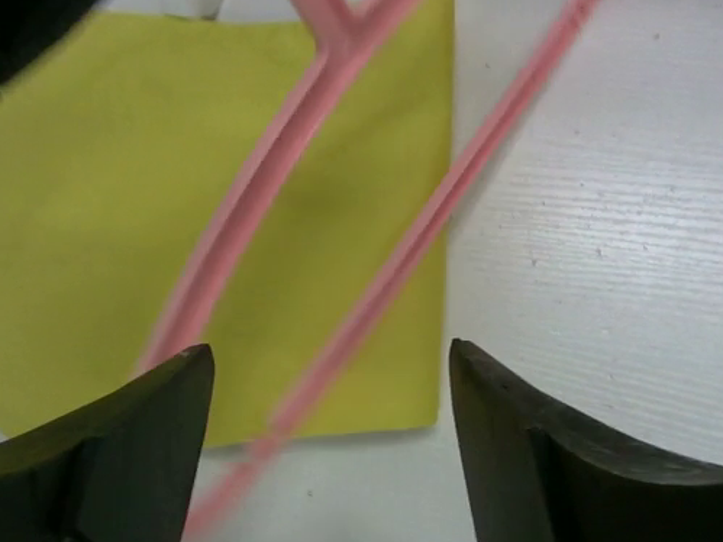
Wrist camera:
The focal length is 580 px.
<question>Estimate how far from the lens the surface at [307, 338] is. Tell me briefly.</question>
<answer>Approximately 12.1 inches.</answer>
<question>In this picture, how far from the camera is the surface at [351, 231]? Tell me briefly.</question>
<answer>12.4 inches or so.</answer>
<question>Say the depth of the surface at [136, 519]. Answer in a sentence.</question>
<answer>It's roughly 3.8 inches from the lens.</answer>
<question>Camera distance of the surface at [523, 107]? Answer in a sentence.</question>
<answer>The depth is 12.3 inches.</answer>
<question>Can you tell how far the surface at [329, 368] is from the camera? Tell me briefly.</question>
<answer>Looks like 11.8 inches.</answer>
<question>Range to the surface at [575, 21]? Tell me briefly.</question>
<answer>Approximately 12.4 inches.</answer>
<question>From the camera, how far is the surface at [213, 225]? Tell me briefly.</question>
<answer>Looks like 13.3 inches.</answer>
